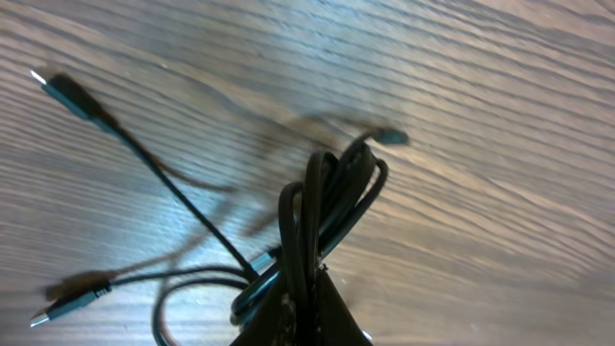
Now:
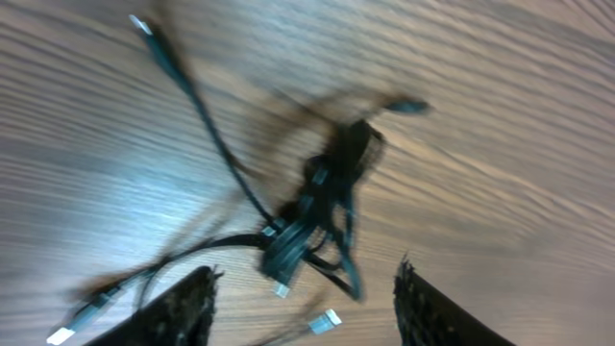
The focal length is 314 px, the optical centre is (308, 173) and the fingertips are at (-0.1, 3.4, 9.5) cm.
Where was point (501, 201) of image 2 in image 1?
[552, 233]
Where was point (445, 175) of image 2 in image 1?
[489, 204]
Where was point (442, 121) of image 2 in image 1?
[486, 147]
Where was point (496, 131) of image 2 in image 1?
[546, 158]
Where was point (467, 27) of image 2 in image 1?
[512, 53]
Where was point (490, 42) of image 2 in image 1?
[537, 68]
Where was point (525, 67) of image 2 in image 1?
[577, 93]
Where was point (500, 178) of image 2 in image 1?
[550, 208]
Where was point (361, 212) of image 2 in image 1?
[399, 240]
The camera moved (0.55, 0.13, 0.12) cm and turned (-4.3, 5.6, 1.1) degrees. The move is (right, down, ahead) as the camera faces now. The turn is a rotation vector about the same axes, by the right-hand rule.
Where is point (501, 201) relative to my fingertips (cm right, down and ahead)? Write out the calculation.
Same point in image 1: (552, 233)
Lens distortion: small
Without the rotation = (552, 233) rotated by (4.3, -5.6, -1.1) degrees = (505, 202)
Shift in x = 505 - 501 = 4 px, too small to triangulate
Estimated depth ≈ 28.7 cm
Right of the camera ≈ 17.8 cm
Down from the camera ≈ 2.6 cm
From the fingertips = (right, down, depth) - fingertips = (17.8, 2.6, 28.7) - (-0.1, 3.4, 9.5) = (17.9, -0.8, 19.2) cm
Would closing now pinch that exact spot? no
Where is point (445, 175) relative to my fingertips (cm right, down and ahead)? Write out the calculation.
Same point in image 1: (489, 204)
Lens distortion: small
Without the rotation = (489, 204) rotated by (4.3, -5.6, -1.1) degrees = (450, 176)
Shift in x = 450 - 445 = 5 px, too small to triangulate
Estimated depth ≈ 25.3 cm
Right of the camera = (x - centre x) × depth / focal length = (445 - 308) × 25.3 / 314 = 11.0 cm
Down from the camera = (y - centre y) × depth / focal length = (175 - 173) × 25.3 / 314 = 0.2 cm
From the fingertips = (right, down, depth) - fingertips = (11.0, 0.2, 25.3) - (-0.1, 3.4, 9.5) = (11.1, -3.2, 15.8) cm
Would closing now pinch that exact spot? no
